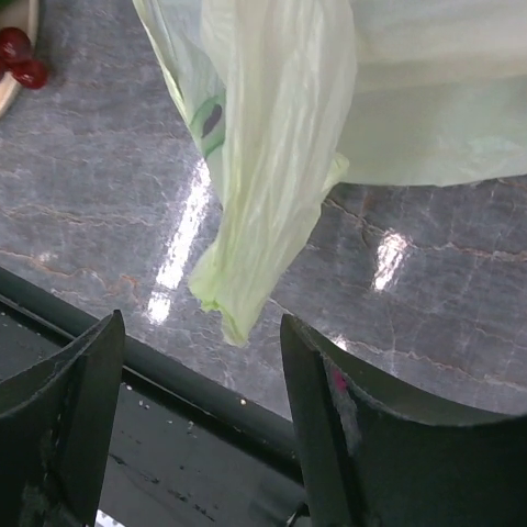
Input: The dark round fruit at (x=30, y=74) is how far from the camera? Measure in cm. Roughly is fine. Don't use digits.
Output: Twenty-eight centimetres.
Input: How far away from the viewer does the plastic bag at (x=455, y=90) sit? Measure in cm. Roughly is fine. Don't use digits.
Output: Twenty-three centimetres.
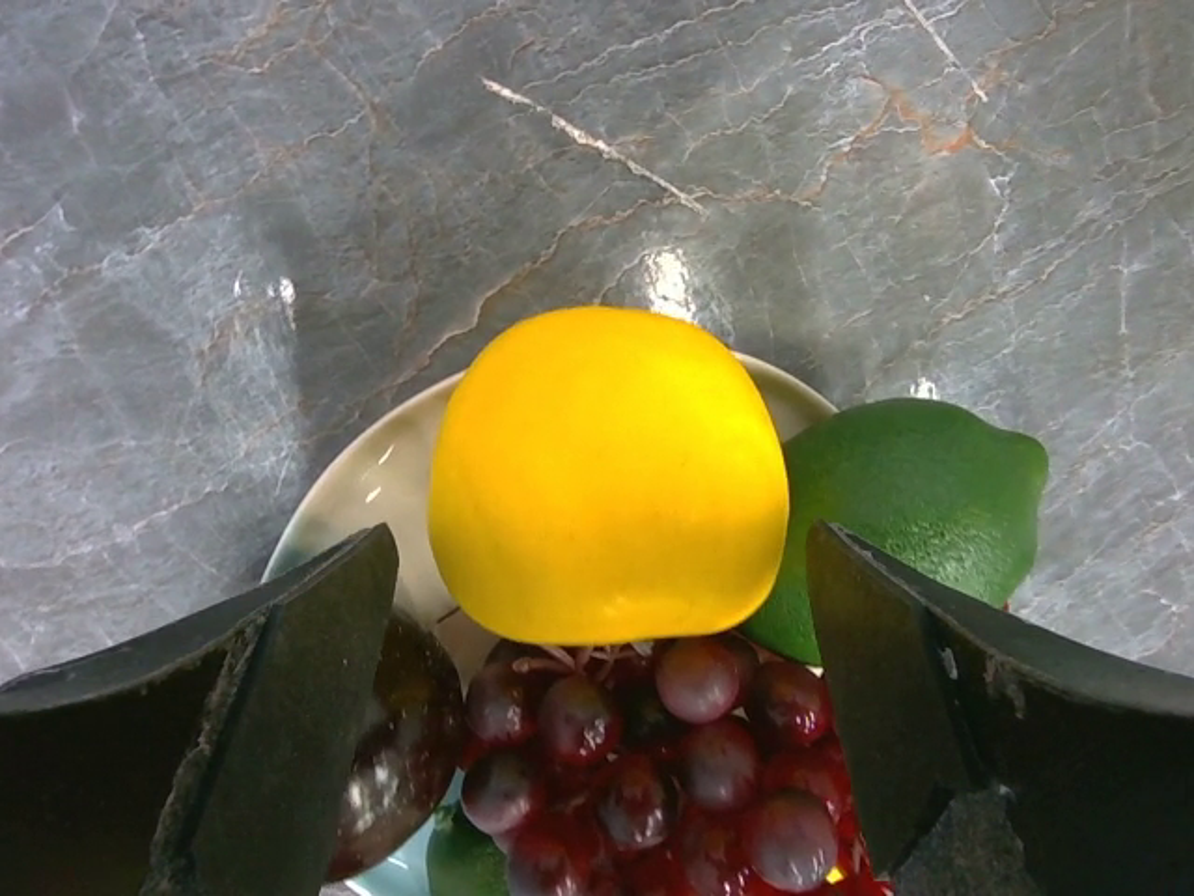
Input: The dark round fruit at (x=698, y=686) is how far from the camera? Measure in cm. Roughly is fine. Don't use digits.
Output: Eighteen centimetres.
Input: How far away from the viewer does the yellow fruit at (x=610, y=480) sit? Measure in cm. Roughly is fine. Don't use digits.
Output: Thirteen centimetres.
